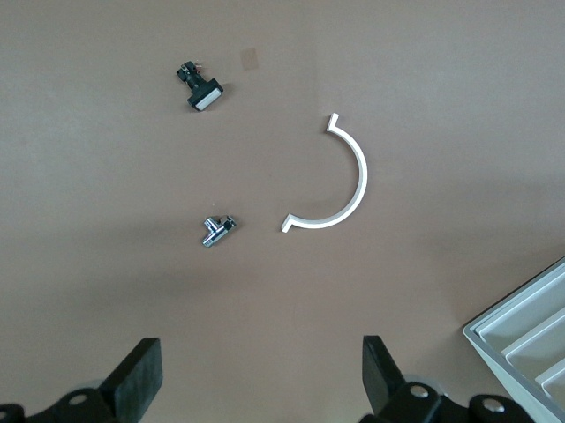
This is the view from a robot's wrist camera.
3D dist the small silvery metal fitting at (216, 232) to the spot at pixel (238, 306) (centimetres):
14
depth at the small silvery metal fitting at (216, 232) (centimetres):
53
camera range to the spot at pixel (4, 230) (centimetres):
54
